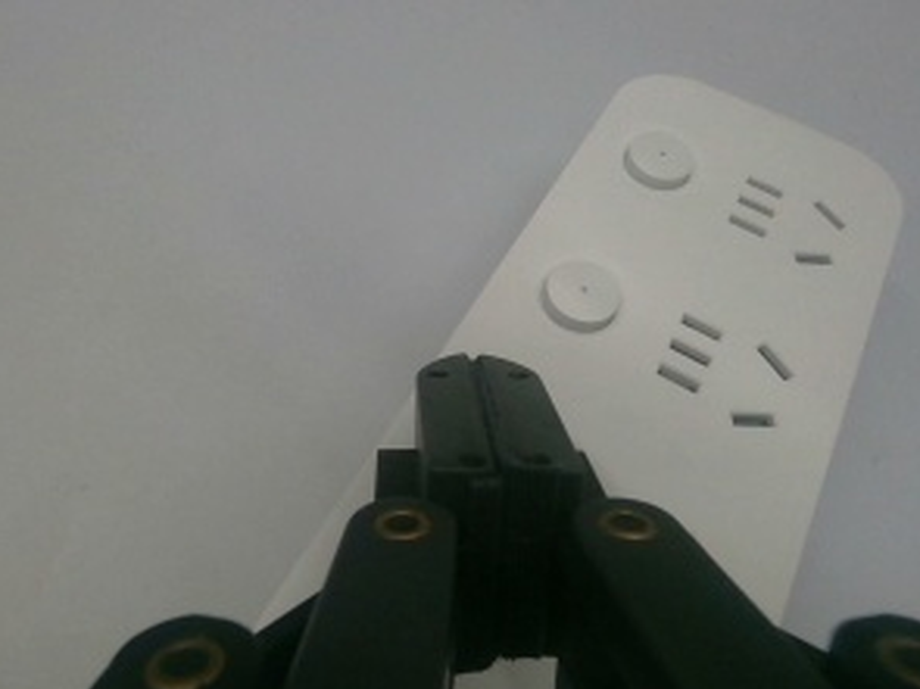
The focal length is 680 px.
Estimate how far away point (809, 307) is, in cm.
13.2
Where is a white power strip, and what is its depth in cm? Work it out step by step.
Pixel: (678, 297)
Endpoints: (544, 200), (843, 404)
Size in the image = √((843 - 544)² + (404 - 200)²) = 362 px
True size ≈ 6.8 cm
Distance = focal length × true size / size in the image = 680 × 6.8 / 362 = 12.8 cm
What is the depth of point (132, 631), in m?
0.12
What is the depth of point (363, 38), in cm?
20.8
